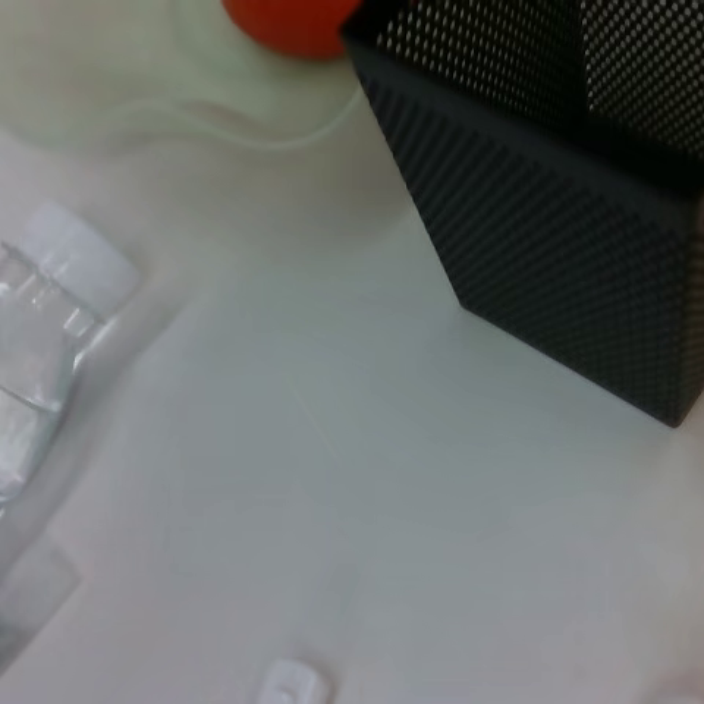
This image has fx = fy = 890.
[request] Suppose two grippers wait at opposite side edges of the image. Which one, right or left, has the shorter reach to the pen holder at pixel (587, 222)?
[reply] right
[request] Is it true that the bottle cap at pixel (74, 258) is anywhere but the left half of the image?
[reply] no
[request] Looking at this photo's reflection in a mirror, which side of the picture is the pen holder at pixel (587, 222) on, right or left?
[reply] left
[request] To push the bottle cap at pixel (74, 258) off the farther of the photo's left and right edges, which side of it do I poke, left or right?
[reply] left
